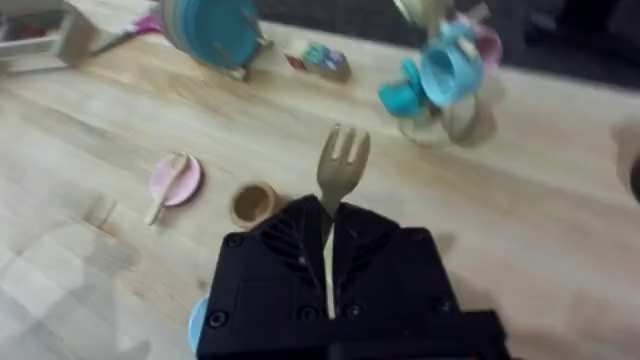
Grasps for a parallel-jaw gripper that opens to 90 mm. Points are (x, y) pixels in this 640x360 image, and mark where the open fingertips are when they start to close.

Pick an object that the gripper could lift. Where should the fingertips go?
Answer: [[306, 82], [334, 46]]

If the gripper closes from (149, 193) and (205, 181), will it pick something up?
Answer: Yes

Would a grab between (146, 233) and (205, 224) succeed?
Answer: No

